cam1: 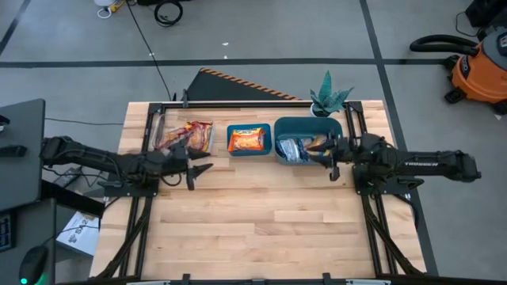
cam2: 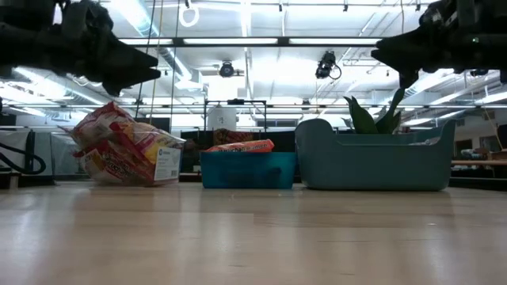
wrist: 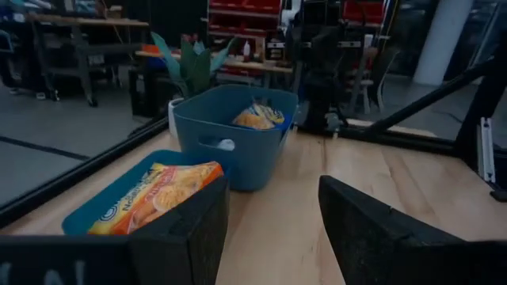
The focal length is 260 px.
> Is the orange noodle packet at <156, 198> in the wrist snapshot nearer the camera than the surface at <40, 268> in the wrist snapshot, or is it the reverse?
surface at <40, 268> in the wrist snapshot
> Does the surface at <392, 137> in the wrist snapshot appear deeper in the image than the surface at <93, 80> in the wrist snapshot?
no
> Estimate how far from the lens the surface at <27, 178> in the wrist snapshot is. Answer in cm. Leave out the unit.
178
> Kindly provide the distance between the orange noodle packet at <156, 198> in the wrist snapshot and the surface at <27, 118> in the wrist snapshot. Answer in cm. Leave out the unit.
338
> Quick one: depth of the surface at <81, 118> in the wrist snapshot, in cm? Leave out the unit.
282
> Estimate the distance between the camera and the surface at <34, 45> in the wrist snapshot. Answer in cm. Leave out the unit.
317
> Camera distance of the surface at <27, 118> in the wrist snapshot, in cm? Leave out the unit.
270
